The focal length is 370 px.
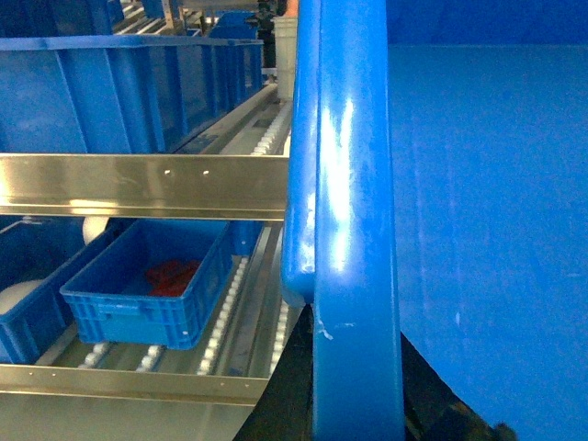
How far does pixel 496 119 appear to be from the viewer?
9.99 inches

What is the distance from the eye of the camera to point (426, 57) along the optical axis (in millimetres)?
265

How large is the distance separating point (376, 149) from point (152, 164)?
474 mm

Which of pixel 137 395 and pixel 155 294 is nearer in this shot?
pixel 137 395

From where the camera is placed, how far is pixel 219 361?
2.968ft

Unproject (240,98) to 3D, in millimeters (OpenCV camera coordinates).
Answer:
(-169, -350, 994)

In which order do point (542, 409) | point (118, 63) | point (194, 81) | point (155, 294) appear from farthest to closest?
1. point (155, 294)
2. point (194, 81)
3. point (118, 63)
4. point (542, 409)

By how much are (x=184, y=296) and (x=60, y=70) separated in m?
0.55

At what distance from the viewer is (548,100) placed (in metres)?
0.26

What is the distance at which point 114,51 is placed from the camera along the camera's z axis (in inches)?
18.12

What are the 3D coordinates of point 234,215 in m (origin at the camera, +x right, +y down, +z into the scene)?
(-0.094, -0.019, 0.512)

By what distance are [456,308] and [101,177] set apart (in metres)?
0.47

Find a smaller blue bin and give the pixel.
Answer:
[152,289]

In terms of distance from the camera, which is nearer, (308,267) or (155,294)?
(308,267)

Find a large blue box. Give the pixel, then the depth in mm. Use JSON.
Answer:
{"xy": [139, 92], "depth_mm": 492}

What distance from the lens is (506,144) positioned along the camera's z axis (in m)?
0.25

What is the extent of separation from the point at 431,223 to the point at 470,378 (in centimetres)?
9.3

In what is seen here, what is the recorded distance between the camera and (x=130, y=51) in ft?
1.53

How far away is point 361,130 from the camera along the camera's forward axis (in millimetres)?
79
